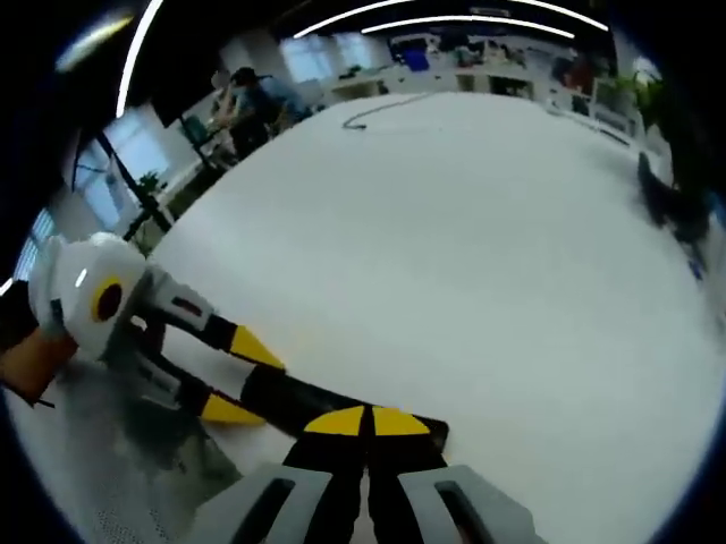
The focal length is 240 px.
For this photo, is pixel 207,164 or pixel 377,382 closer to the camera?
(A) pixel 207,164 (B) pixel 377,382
B
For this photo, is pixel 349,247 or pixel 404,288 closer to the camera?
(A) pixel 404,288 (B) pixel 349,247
A
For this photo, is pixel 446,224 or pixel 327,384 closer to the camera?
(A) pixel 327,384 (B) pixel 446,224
A
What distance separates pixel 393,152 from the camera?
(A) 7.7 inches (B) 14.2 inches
B
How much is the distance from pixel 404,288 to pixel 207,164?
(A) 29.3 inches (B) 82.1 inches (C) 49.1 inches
B
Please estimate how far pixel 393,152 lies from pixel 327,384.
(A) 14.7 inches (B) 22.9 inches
A
